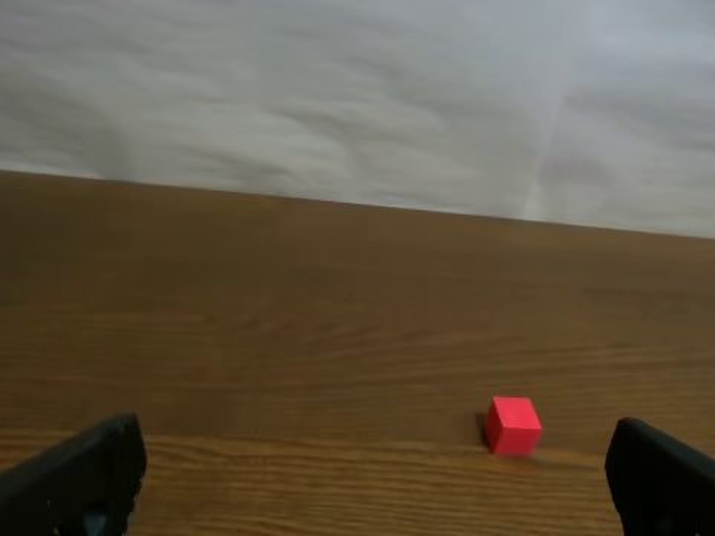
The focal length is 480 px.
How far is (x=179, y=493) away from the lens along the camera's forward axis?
0.873 feet

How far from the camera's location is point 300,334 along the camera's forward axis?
397 millimetres

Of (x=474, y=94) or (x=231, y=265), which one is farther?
(x=474, y=94)

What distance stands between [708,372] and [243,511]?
1.293ft

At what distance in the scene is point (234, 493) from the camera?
26.9 centimetres

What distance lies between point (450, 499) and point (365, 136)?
0.443 meters

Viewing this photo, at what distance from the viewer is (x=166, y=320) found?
0.393m

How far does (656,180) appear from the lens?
0.636 meters

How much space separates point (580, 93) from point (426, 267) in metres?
0.295

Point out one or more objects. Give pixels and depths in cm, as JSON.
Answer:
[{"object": "pink cube", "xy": [511, 425], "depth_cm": 30.1}]

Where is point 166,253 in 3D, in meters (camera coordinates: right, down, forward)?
(-0.189, -0.014, 0.482)

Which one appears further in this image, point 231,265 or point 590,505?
point 231,265

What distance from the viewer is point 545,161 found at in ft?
2.040

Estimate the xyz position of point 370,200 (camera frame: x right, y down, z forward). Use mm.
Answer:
(18, -90, 647)

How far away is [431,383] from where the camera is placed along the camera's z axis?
0.361m

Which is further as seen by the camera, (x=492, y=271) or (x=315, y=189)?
(x=315, y=189)

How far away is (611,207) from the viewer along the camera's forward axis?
25.78 inches

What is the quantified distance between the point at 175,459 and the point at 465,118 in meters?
0.491
